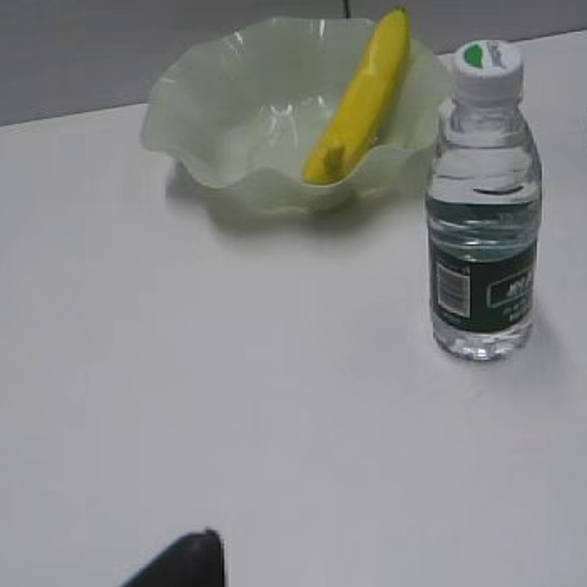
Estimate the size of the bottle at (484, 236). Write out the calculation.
Real size ~ 16.8 cm
Edge pixels: (484, 40), (484, 358)
Size in the image = 358 - 40 = 318 px
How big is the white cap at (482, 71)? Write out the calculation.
Real size ~ 2.9 cm
Edge pixels: (454, 71), (522, 71)
Size in the image = 522 - 454 = 68 px
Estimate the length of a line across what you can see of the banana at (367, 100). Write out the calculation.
Real size ~ 3.1 cm
Edge pixels: (347, 90), (387, 111)
Size in the image = sqrt((387 - 347)**2 + (111 - 90)**2) = 45 px
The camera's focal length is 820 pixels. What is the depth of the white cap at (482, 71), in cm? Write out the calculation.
Depth = focal length * real size / size in the image = 820 * 2.9 / 68 = 35.0 cm
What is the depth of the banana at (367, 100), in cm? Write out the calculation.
Depth = focal length * real size / size in the image = 820 * 3.1 / 45 = 56.5 cm
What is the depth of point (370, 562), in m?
0.39
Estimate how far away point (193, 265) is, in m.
0.53
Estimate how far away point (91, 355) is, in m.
0.48
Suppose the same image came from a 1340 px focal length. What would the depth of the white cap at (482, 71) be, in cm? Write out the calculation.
Depth = focal length * real size / size in the image = 1340 * 2.9 / 68 = 57.1 cm
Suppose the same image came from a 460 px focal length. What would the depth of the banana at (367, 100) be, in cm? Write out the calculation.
Depth = focal length * real size / size in the image = 460 * 3.1 / 45 = 31.7 cm
